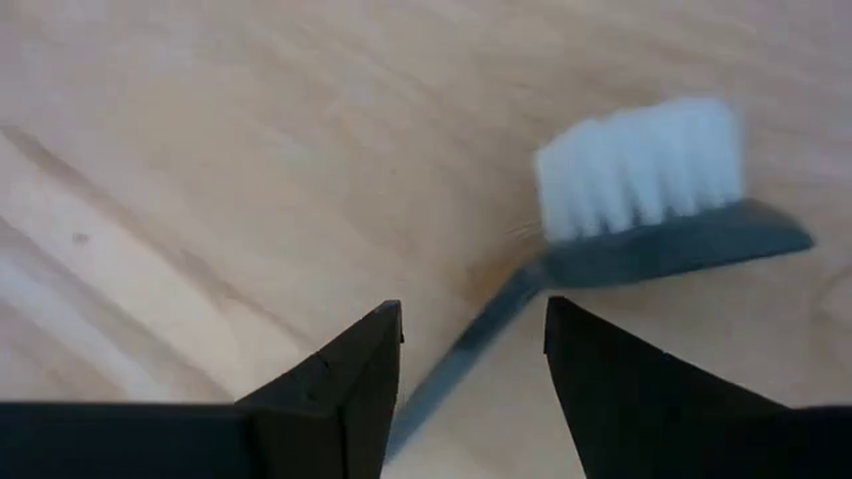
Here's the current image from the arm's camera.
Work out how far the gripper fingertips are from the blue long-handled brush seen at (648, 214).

4.9 centimeters

